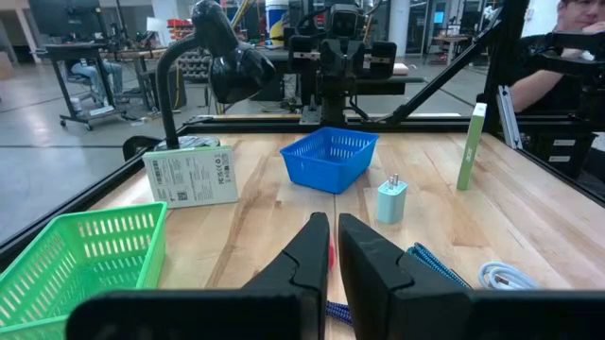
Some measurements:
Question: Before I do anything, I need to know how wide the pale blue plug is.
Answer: Best guess: 37mm.

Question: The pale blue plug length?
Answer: About 67mm.

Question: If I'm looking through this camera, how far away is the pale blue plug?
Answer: 385mm or so.

